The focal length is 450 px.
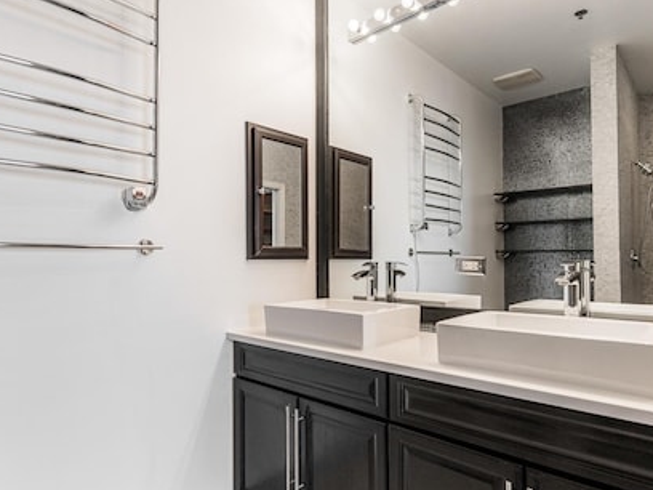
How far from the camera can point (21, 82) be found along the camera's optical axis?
137cm

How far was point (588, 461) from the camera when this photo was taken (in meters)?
0.98

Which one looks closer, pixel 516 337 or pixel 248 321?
pixel 516 337

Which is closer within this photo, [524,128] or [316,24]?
[524,128]

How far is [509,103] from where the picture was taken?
174 centimetres

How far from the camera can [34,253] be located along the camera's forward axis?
1373 millimetres

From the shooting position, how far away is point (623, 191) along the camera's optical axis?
1.45 meters

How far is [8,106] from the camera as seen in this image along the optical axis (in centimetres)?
134

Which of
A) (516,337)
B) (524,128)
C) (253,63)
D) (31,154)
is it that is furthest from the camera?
(253,63)

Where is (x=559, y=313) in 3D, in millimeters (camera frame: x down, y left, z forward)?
(236, -805, 1530)

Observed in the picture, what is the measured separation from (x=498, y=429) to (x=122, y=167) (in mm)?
1431

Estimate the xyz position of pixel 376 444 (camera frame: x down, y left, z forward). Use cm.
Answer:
(62, -16, 139)

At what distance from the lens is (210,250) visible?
6.04ft

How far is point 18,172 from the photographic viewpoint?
1.35 m

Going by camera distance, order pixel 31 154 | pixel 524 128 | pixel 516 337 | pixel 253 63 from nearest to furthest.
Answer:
1. pixel 516 337
2. pixel 31 154
3. pixel 524 128
4. pixel 253 63

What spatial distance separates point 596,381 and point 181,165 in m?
1.52

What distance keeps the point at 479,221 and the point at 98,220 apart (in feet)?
4.60

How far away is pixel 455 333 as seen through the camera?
126 cm

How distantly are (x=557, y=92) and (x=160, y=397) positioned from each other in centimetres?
181

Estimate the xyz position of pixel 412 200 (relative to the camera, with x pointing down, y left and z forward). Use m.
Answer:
(-0.20, -0.39, 2.06)

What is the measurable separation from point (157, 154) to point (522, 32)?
1.43 m

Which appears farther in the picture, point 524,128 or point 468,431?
point 524,128

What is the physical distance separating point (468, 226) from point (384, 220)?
0.43 m
